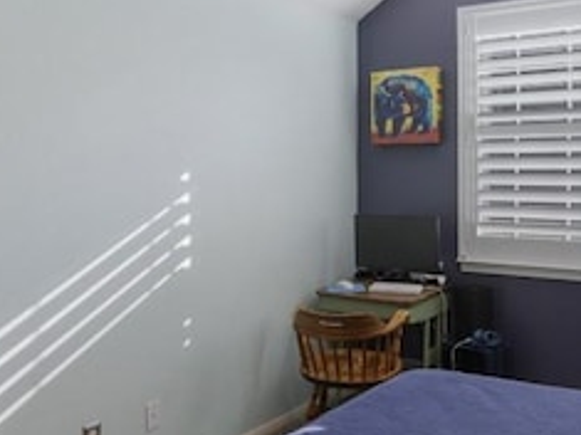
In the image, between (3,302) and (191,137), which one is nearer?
(3,302)

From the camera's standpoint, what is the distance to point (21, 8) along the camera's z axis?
2.66 metres

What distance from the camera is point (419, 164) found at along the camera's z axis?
4.12 m

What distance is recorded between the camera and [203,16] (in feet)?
11.0

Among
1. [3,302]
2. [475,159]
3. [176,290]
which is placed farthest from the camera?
[475,159]

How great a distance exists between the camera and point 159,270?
3.20 meters

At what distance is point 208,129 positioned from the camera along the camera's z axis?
11.2 feet

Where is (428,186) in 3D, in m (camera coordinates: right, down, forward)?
(0.83, -0.19, 4.08)

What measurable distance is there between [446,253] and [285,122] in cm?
119

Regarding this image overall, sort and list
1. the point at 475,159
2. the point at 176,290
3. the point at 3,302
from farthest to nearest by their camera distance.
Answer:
1. the point at 475,159
2. the point at 176,290
3. the point at 3,302

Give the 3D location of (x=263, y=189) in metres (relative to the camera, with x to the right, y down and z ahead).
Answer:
(-0.12, -0.15, 3.72)

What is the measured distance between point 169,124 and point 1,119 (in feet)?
2.50

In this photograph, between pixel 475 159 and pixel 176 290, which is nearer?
pixel 176 290

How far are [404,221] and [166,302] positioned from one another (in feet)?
4.68

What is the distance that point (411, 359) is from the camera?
3949mm

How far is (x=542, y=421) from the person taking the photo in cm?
199

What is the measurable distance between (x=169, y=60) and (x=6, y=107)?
31.2 inches

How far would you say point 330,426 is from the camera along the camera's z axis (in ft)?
6.67

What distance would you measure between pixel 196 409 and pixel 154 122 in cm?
134

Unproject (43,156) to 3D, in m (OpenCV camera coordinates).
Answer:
(-0.90, -0.23, 2.75)

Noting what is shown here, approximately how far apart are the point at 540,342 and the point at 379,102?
1668mm

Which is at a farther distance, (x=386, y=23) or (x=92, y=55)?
(x=386, y=23)

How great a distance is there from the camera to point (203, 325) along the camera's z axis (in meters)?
3.43
